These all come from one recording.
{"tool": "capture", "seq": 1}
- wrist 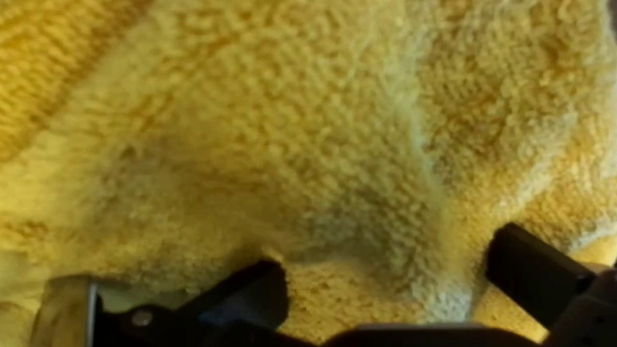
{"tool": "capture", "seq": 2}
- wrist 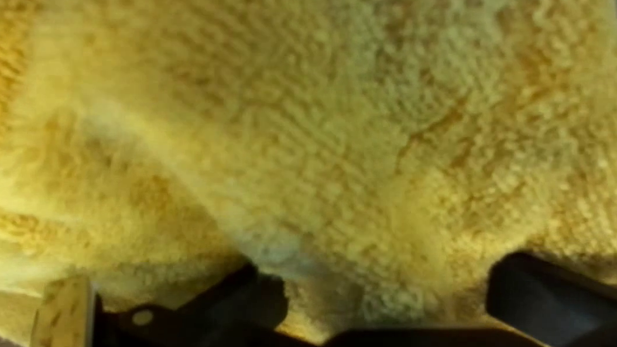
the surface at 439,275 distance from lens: 114 mm.
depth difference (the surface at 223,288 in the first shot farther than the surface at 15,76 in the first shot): 26 mm.
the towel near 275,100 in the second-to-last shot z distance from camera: 101 mm.
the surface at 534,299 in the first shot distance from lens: 126 mm.
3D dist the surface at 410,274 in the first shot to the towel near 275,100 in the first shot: 68 mm.
